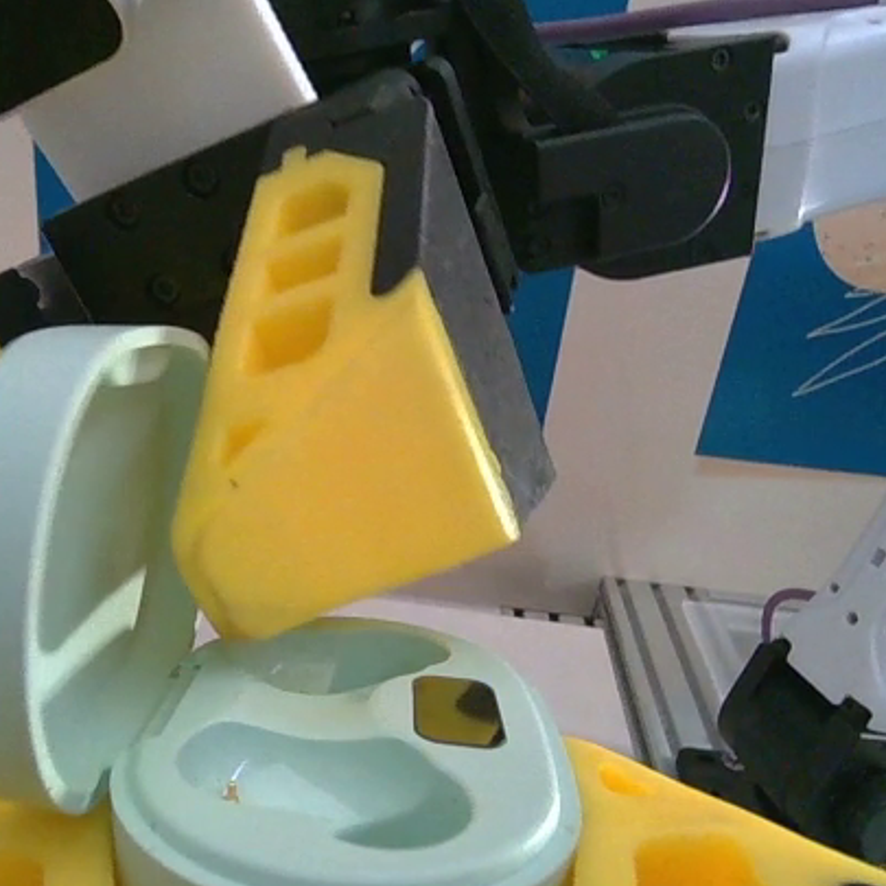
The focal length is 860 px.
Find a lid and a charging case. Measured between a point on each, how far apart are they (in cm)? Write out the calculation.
Lid: pixel (88, 624), depth ≈ 7.6 cm
Charging case: pixel (346, 819), depth ≈ 6.8 cm
Difference in the image plane ≈ 2.7 cm
Depth difference = 7.6 − 6.8 = 0.8 cm
Total distance = √(difference in the image plane² + depth difference²) = √(2.7² + 0.8²) = 2.8 cm
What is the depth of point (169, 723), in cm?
7.4
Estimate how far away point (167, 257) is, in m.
0.15
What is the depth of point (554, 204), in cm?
20.6
